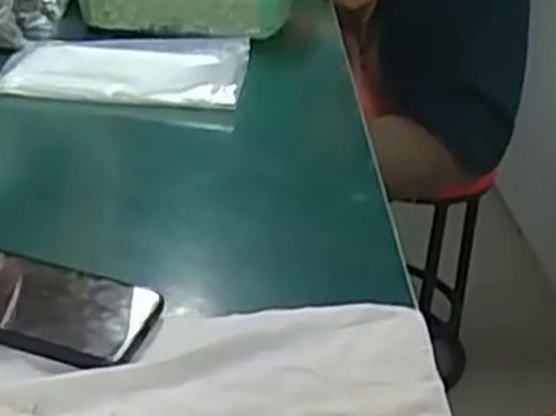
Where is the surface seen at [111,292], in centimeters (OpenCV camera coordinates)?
(-10.0, 5.1, 52.4)

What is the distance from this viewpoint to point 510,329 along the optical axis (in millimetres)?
1923

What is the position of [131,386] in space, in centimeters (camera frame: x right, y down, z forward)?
(-7.8, 9.5, 46.1)

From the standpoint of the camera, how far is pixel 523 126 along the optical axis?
1796 millimetres

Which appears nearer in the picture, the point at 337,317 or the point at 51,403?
the point at 51,403

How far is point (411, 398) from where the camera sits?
1.579 ft

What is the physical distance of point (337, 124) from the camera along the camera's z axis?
1309 mm

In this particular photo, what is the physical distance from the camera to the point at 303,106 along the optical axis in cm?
120.5

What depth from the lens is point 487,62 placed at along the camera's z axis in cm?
140.7

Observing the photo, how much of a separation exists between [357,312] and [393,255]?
4.98 inches

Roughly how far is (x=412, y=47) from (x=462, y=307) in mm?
681

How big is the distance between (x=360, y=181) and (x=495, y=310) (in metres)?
1.240

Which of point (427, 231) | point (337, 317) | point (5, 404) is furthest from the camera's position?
point (427, 231)

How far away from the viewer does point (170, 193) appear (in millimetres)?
686

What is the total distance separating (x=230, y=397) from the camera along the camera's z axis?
1.519ft

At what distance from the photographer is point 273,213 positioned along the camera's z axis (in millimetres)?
694

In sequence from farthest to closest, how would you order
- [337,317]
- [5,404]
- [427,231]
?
[427,231], [337,317], [5,404]

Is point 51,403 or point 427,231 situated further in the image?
point 427,231

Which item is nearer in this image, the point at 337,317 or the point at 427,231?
the point at 337,317

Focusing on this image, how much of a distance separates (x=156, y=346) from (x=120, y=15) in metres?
0.695

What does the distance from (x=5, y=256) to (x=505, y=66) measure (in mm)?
1080

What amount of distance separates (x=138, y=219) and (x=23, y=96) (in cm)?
29.0

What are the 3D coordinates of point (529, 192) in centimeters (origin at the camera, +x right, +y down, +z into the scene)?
(50.5, -2.8, 186.2)
